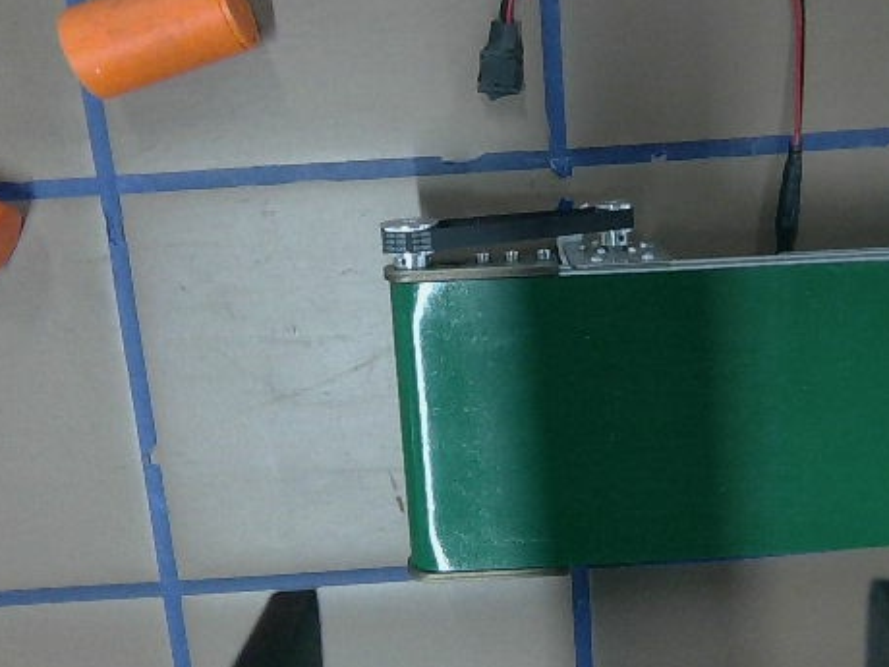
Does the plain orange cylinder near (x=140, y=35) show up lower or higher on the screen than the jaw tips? Higher.
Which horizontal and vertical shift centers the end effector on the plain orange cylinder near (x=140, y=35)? Left: 19.0cm and up: 14.2cm.
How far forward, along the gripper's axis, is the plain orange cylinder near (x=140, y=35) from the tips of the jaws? 27.4cm.
